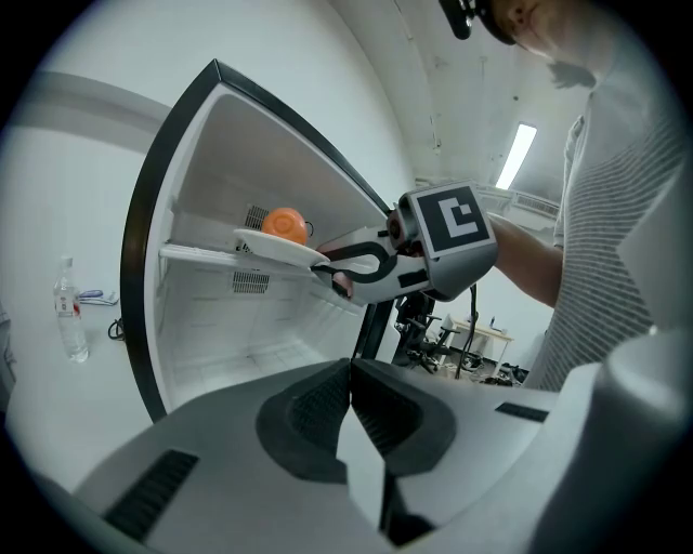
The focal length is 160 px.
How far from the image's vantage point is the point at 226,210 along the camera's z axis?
266 millimetres

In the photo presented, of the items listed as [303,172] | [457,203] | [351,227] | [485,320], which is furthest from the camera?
[485,320]

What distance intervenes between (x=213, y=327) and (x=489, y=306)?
3.58m

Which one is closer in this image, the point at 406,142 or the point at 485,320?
the point at 406,142

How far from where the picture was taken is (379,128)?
1.24 m

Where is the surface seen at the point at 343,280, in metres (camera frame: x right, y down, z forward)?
(-0.003, 0.003, 0.140)

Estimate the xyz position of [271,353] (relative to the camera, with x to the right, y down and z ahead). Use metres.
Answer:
(-0.199, 0.199, 0.385)

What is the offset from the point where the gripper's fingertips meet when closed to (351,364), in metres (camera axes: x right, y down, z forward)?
(-0.005, 0.002, -0.012)

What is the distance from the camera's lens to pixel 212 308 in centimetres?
28.6

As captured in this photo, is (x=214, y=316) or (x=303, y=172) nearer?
(x=303, y=172)

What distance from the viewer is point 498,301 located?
2307mm

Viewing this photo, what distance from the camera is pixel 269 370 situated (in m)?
0.32

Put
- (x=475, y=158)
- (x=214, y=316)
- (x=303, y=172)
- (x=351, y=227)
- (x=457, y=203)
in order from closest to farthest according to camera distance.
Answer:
(x=457, y=203) < (x=303, y=172) < (x=214, y=316) < (x=351, y=227) < (x=475, y=158)

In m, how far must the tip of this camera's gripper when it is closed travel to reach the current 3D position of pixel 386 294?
0.05

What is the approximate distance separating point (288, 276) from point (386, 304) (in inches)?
10.47

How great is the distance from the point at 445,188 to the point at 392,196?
6.540 ft

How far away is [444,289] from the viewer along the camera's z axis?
0.340ft

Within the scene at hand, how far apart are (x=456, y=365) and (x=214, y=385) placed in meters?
3.12

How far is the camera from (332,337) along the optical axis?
421mm

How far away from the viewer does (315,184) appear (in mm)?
255

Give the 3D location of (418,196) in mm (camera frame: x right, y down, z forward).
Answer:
(50, -57, 103)

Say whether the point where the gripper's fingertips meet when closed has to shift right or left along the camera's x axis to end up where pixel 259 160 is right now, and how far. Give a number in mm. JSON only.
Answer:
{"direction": "left", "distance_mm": 137}

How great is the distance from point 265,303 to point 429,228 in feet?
1.33

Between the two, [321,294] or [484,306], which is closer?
[321,294]

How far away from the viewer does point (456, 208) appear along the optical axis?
0.09 meters

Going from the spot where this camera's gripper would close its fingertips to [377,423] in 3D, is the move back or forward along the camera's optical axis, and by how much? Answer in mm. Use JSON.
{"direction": "back", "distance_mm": 36}

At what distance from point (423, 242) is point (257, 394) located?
12.4cm
